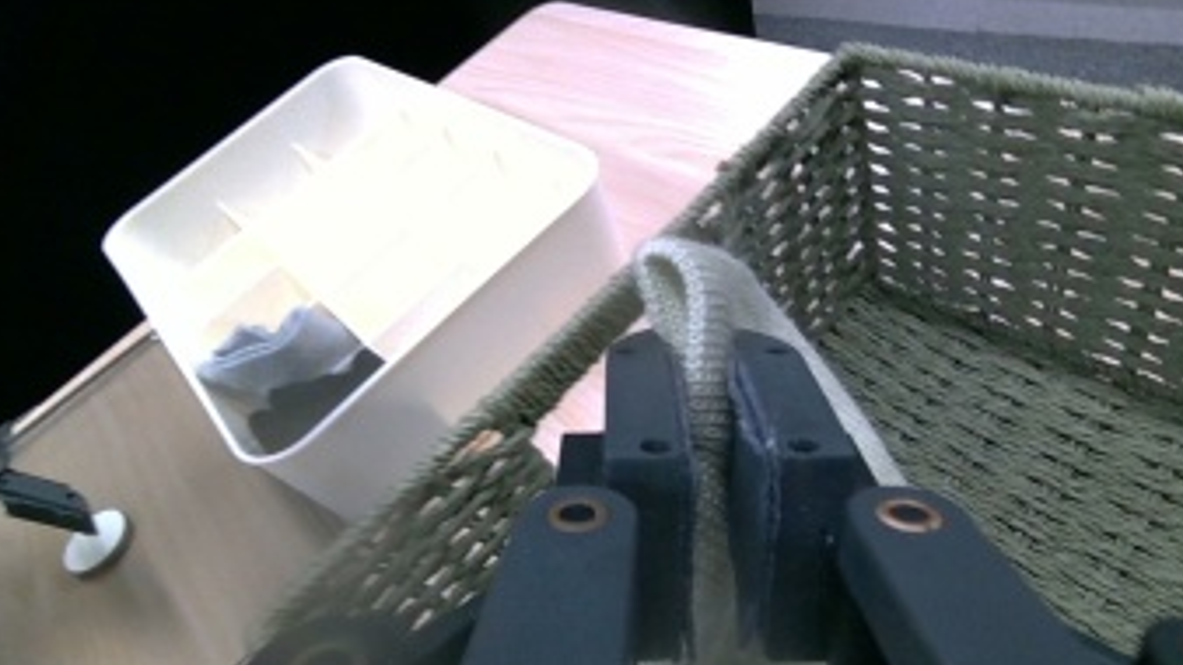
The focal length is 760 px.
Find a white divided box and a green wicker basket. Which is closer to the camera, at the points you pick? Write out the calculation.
White divided box: at (355, 176), depth ≈ 49.5 cm
Green wicker basket: at (1058, 257), depth ≈ 25.9 cm
Depths: 25.9 < 49.5
Closer to the camera: green wicker basket
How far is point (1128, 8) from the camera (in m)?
1.35
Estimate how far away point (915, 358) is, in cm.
30.6
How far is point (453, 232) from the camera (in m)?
0.43
